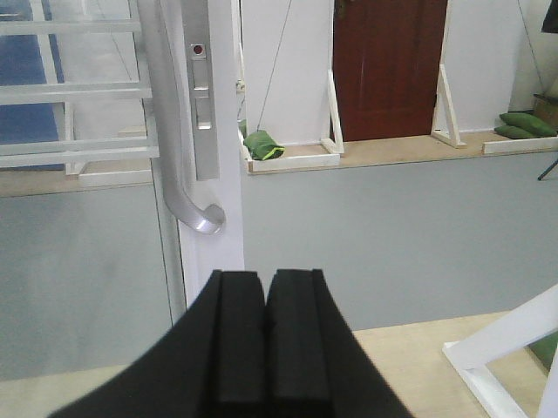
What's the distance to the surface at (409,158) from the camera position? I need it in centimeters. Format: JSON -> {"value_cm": 303.9}
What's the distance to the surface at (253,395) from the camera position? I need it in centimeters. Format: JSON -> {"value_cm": 7.5}
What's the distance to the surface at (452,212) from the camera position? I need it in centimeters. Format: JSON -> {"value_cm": 226.2}
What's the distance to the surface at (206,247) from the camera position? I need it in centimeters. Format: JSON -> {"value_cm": 53.6}
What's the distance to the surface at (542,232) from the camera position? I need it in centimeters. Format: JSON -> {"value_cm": 204.0}
